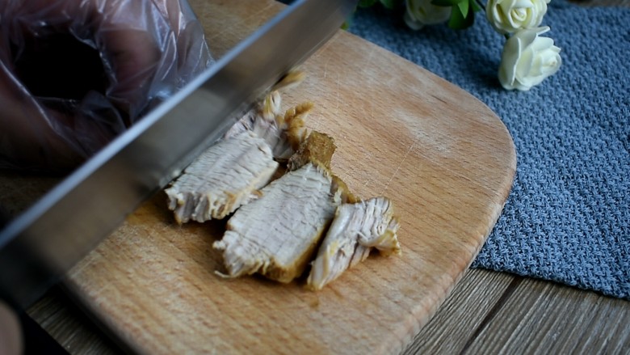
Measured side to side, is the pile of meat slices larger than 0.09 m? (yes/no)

Yes.

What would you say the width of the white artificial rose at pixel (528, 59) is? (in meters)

0.042 m.

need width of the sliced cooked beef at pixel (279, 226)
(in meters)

0.039 m.

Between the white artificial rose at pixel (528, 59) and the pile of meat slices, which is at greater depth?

The white artificial rose.

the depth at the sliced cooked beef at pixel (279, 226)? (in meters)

0.498 m.

